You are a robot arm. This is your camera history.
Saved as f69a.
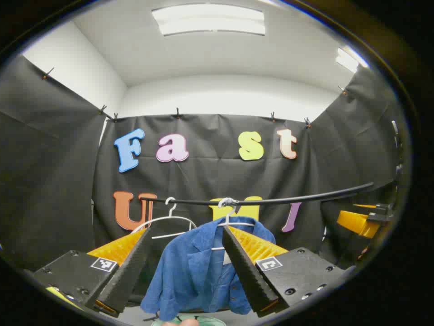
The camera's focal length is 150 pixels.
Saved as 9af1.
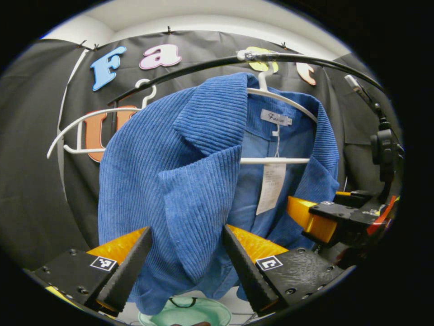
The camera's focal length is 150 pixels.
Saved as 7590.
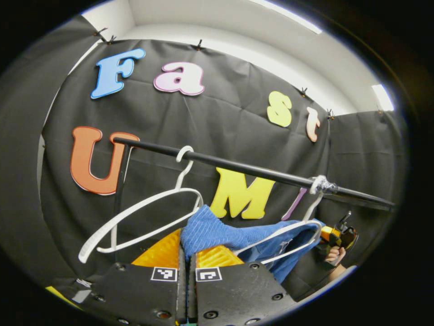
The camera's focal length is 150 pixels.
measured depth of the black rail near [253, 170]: 21 cm
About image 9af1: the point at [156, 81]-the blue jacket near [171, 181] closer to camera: The blue jacket near [171, 181]
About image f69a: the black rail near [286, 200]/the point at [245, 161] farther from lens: The point at [245, 161]
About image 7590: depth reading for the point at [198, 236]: 10 cm
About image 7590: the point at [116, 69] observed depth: 37 cm
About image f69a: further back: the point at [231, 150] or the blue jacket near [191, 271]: The point at [231, 150]
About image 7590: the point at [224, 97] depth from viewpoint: 56 cm
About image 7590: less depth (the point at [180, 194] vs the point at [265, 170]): The point at [265, 170]
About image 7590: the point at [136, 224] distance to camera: 47 cm
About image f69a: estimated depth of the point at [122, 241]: 9 cm
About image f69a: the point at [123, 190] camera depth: 75 cm
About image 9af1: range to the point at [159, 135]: 12 cm
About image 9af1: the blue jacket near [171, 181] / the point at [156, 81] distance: 24 cm
